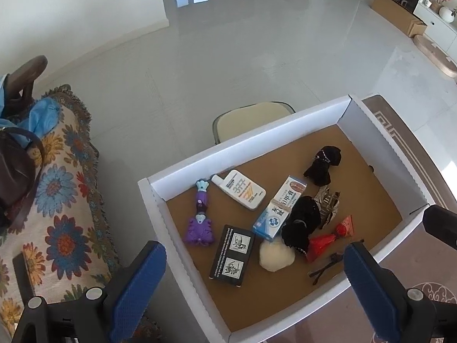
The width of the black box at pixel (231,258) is 5.7 centimetres.
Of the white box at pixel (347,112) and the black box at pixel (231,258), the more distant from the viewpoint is the white box.
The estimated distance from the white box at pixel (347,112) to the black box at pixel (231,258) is 41.5 centimetres.
